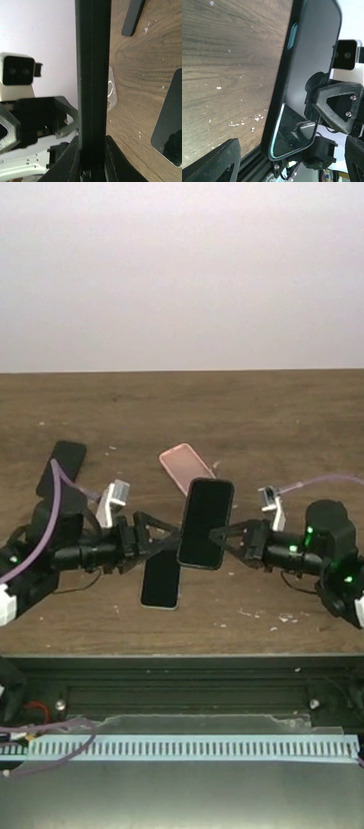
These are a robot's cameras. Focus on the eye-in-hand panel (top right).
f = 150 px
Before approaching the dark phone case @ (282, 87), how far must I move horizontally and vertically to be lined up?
left 7mm; up 29mm
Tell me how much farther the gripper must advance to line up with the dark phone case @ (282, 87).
29mm
